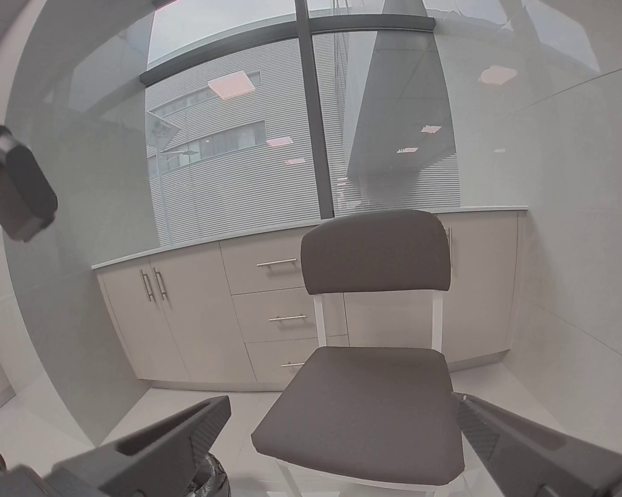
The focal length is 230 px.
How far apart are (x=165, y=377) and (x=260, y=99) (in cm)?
162.9

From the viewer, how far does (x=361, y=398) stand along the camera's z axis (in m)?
0.394

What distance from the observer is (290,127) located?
4.072 feet

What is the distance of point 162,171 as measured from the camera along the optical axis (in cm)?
141.8

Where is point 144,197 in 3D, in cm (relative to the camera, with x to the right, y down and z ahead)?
(-113.2, -37.4, 140.8)

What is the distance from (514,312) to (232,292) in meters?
1.240

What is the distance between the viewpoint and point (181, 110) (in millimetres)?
1336

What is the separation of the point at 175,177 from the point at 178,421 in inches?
65.82

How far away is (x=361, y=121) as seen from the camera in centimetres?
120.5

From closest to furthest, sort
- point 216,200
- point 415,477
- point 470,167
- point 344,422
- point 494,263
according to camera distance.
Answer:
1. point 415,477
2. point 344,422
3. point 494,263
4. point 470,167
5. point 216,200

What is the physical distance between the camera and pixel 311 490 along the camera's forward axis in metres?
0.500

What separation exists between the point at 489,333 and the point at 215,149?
5.764 feet

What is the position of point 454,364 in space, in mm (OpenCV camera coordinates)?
(694, 545, 899)

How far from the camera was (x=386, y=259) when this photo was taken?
55.2 cm

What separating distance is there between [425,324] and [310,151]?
1039 mm

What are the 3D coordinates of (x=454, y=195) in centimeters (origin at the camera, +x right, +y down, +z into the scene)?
(81.8, -32.6, 118.6)

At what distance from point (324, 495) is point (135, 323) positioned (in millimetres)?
1140

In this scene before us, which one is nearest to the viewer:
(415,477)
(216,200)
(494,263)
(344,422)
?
(415,477)

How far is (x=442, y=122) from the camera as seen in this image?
1.147 metres

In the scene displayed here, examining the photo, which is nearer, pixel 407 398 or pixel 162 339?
pixel 407 398

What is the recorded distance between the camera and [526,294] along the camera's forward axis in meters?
0.721

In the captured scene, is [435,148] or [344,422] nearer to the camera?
[344,422]

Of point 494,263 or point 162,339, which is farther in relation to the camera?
point 162,339
